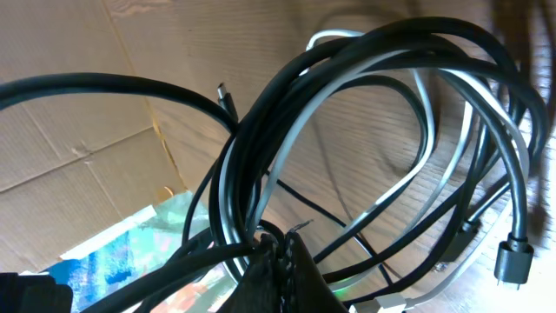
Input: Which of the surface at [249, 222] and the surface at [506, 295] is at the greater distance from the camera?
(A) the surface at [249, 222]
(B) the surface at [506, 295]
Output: B
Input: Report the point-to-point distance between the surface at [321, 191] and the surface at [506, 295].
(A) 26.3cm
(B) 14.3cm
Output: B
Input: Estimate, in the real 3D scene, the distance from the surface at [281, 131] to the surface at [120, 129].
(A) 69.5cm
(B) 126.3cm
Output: A
